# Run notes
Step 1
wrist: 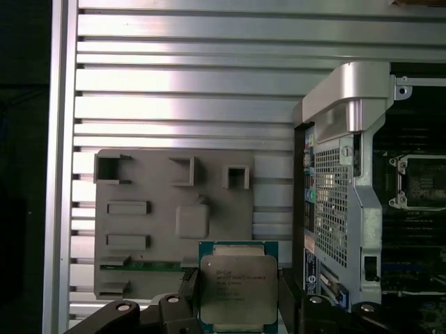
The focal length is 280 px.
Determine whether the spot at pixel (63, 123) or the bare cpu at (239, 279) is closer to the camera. The bare cpu at (239, 279).
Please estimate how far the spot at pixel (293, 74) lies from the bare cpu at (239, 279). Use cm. Approx. 32.4 cm.
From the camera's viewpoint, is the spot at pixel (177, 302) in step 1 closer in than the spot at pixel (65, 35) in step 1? Yes.
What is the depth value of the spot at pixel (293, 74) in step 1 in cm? Approx. 39.1 cm.
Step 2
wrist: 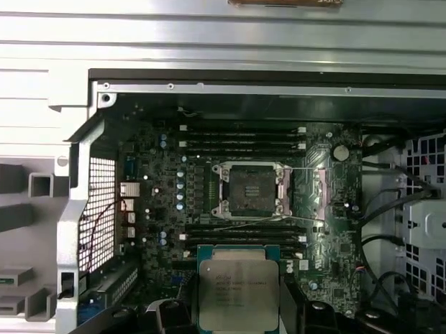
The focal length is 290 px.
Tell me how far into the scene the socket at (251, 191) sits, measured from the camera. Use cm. Approx. 36.6 cm.
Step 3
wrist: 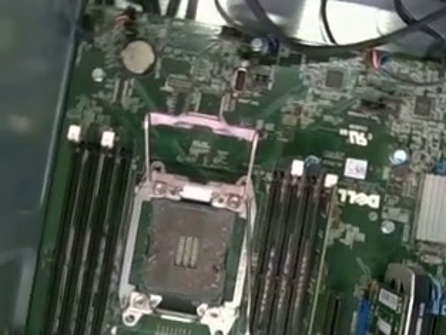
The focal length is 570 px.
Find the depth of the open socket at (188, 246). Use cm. Approx. 34.9 cm.
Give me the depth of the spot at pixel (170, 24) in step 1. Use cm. Approx. 39.3 cm.
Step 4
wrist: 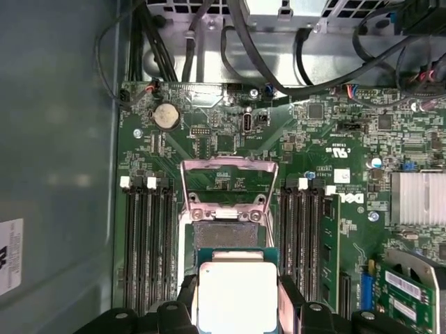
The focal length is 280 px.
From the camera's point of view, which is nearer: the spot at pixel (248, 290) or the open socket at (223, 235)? The spot at pixel (248, 290).
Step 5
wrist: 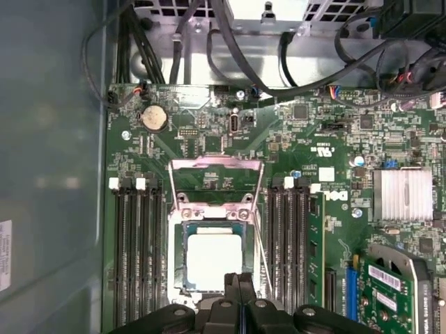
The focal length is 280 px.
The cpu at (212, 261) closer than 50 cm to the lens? Yes.
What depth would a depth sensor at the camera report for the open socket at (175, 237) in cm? Approx. 22.6 cm.
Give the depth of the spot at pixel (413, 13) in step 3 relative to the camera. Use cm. Approx. 37.1 cm.
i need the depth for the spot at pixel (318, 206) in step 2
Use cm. Approx. 36.9 cm.
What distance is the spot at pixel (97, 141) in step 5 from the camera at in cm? Approx. 21.6 cm.
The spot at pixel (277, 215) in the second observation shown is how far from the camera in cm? Approx. 36.3 cm.
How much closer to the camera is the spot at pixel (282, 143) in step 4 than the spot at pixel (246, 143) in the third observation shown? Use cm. 12.7 cm.
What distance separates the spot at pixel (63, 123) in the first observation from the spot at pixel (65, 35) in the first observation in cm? Approx. 12.9 cm.
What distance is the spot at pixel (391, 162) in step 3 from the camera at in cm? Approx. 35.2 cm.
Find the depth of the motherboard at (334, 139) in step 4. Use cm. Approx. 22.8 cm.
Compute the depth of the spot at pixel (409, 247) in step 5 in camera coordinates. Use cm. Approx. 23.6 cm.
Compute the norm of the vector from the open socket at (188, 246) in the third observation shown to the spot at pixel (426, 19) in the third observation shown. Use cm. Approx. 19.9 cm.
